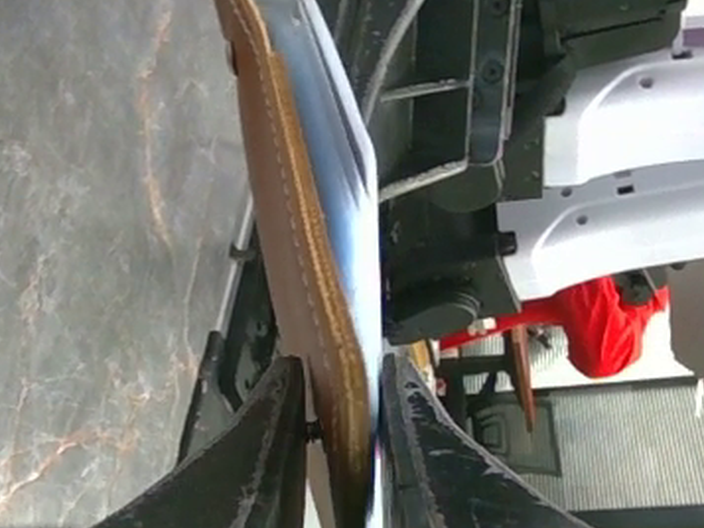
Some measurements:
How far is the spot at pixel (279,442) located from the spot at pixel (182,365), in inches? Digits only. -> 12.0
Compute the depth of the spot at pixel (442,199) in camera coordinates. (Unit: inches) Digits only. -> 14.4
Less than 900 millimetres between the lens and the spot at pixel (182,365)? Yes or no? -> yes
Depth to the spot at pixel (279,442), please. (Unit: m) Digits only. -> 0.102
